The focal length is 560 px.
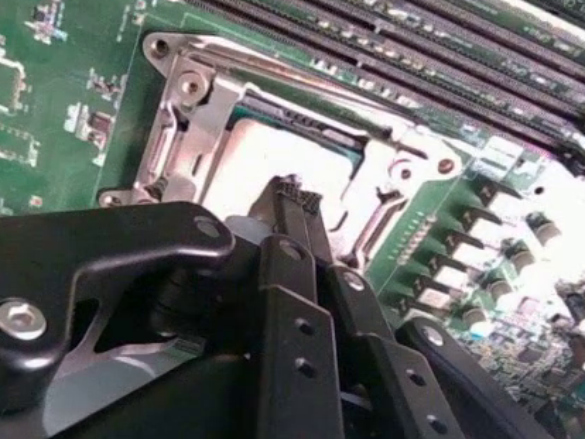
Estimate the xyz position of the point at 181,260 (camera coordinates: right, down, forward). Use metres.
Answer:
(-0.021, 0.008, 0.102)

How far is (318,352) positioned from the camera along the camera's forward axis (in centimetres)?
8.7

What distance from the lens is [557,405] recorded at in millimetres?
236

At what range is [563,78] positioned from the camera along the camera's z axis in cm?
16.2

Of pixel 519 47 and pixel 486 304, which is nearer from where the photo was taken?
pixel 519 47

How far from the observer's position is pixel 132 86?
167 mm

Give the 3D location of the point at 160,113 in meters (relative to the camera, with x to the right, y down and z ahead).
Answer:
(-0.039, -0.031, 0.165)

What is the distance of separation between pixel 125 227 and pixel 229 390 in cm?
3.7

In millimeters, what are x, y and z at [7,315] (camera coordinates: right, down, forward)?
(-36, 12, 68)

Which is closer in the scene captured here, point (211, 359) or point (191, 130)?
point (211, 359)

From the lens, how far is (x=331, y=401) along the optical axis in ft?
0.254

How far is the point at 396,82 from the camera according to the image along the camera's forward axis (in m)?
0.163

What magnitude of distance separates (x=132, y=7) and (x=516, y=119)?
0.378ft

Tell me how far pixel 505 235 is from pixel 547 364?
0.227 ft

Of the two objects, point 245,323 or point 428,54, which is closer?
point 245,323

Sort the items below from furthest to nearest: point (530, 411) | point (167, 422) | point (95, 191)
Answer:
1. point (530, 411)
2. point (95, 191)
3. point (167, 422)

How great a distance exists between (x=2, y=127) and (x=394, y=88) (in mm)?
123

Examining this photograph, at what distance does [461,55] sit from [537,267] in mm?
78

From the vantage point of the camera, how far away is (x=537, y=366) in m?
0.228

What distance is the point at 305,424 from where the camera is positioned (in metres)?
0.070

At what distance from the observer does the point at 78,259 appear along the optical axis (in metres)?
0.085

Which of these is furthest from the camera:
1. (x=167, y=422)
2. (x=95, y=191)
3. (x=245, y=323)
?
(x=95, y=191)

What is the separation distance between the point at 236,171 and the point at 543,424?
171 millimetres
